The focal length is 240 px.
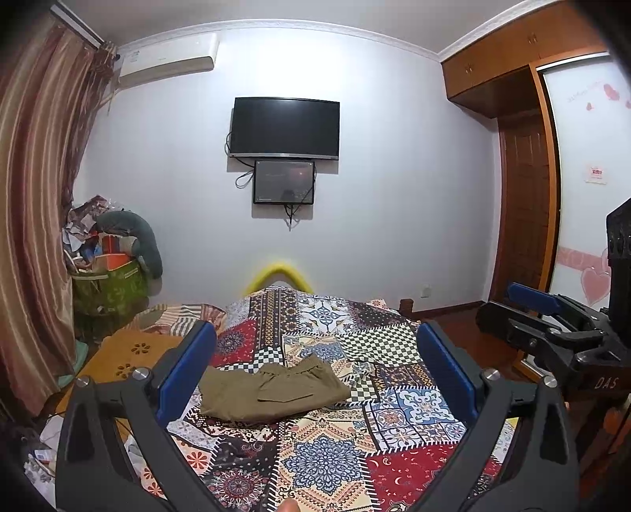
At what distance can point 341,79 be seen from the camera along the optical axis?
1477 mm

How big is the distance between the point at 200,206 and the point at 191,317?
0.846 metres

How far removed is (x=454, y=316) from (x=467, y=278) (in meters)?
0.398

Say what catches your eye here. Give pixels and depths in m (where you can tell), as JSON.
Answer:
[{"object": "orange wooden board", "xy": [126, 355], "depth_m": 0.576}, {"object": "patchwork bedspread", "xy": [327, 465]}, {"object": "TV", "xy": [284, 128], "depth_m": 1.429}]

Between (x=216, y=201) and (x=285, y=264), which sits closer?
(x=216, y=201)

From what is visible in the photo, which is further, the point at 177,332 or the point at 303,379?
the point at 177,332

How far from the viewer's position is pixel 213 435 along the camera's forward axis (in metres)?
0.342

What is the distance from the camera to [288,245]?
166.8cm

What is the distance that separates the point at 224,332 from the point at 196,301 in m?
0.998

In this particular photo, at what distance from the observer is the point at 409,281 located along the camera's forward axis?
192.0 centimetres

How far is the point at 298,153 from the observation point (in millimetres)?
1481

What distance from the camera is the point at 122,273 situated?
3.751 feet

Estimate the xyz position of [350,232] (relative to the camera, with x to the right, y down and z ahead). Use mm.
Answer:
(246, -155, 1729)

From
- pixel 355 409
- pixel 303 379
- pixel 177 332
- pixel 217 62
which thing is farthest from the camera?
pixel 217 62

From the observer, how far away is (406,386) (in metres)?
0.496

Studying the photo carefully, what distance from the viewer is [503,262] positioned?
73.42 inches

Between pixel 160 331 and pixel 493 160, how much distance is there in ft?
9.742

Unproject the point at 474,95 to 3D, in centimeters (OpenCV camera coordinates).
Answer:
(135.1, -135.7, 140.9)
